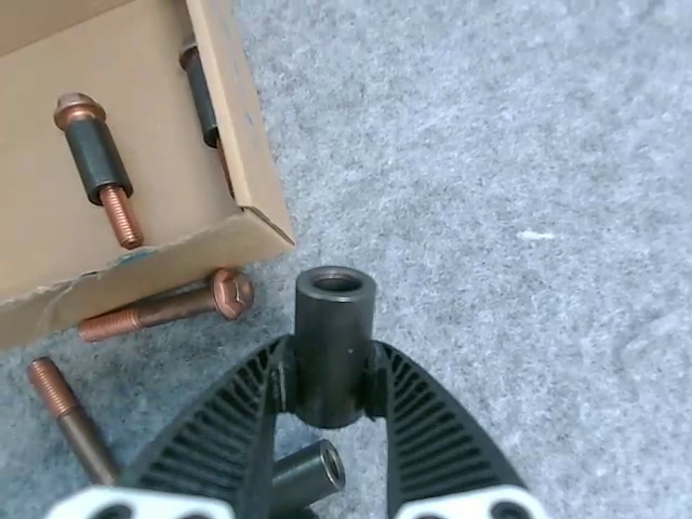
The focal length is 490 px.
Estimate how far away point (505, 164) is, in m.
0.20
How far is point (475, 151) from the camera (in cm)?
19.8
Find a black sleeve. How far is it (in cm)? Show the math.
Location: (336, 336)
Edge pixels: (327, 427), (337, 266)
Size in pixels = √((337 - 327)² + (427 - 266)²) = 161 px
Real size ≈ 4.0 cm
Distance from the camera = focal length · real size / size in pixels = 490 · 4.0 / 161 = 12.2 cm
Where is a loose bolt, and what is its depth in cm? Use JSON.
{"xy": [163, 307], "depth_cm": 19.6}
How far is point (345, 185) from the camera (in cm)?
20.5
